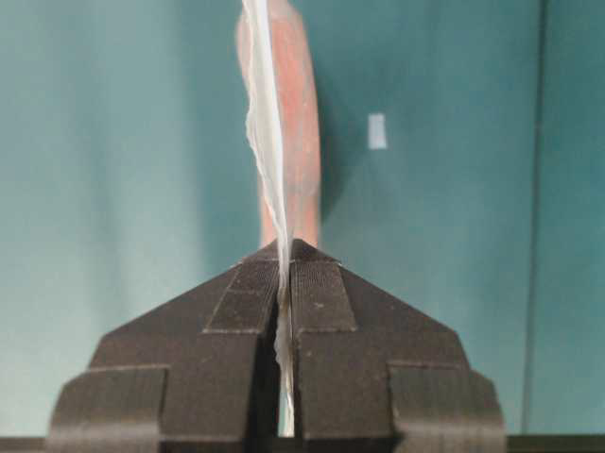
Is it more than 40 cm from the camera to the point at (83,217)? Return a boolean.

false

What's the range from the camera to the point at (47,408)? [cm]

approx. 38.1 cm

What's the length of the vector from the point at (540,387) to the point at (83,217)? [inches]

approx. 11.7 in

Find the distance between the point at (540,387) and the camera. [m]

approx. 0.392 m

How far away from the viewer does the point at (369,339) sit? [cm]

approx. 8.9 cm

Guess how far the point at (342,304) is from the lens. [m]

approx. 0.103 m

